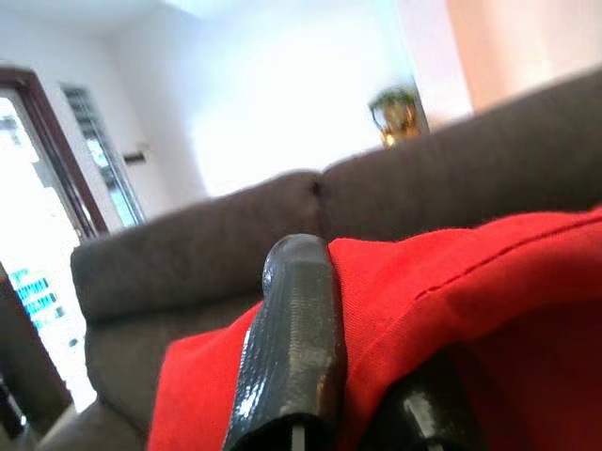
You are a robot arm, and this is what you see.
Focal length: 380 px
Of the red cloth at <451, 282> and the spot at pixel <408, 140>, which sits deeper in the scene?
spot at pixel <408, 140>
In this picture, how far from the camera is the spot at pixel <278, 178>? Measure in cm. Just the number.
77.9
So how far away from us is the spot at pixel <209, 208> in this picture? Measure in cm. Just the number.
80.0
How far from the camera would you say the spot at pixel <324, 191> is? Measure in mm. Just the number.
726
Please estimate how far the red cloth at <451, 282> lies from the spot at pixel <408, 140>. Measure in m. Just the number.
0.680
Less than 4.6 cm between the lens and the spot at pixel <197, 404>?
No.
